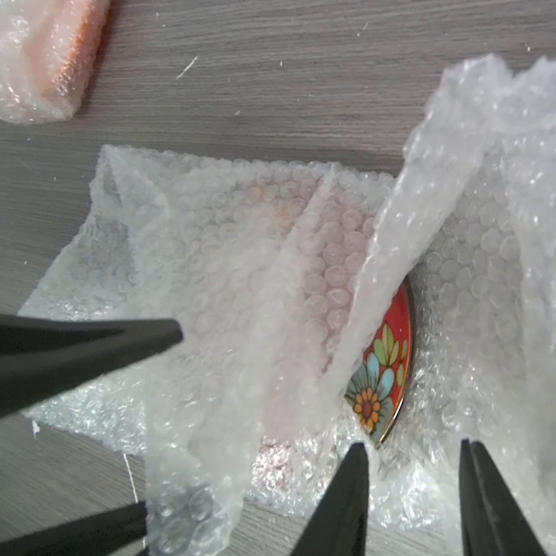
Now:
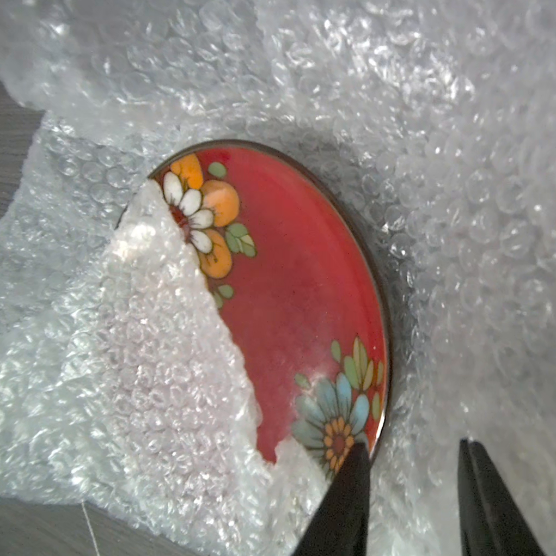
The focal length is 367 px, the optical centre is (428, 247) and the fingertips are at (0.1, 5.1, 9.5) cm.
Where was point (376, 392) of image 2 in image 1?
[401, 364]
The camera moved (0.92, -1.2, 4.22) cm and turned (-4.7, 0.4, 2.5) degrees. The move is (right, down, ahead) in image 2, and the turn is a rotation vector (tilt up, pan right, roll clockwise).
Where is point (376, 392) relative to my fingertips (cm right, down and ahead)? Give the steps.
Same point in image 1: (401, 364)
Lens distortion: small
Corrected for the turn = (401, 364) rotated by (4.7, -0.4, -2.5) degrees = (403, 333)
Disparity in y = 333 − 392 = -59 px
Pixels from centre = 333 − 247 = 86 px
Depth = (focal length × move down − pixels from centre × move ahead) / disparity = (367 × (-1.2) − 86 × 4.22) / (-59) = (-440.4 − 362.92) / (-59) = -803.32 / (-59) = 13.6 cm
Right of the camera ≈ -1.9 cm
Down from the camera ≈ 5.0 cm
From the fingertips = (right, down, depth) − fingertips = (-1.9, 5.0, 13.6) − (0.1, 5.1, 9.5) = (-2.0, -0.1, 4.1) cm
Between the fingers? no
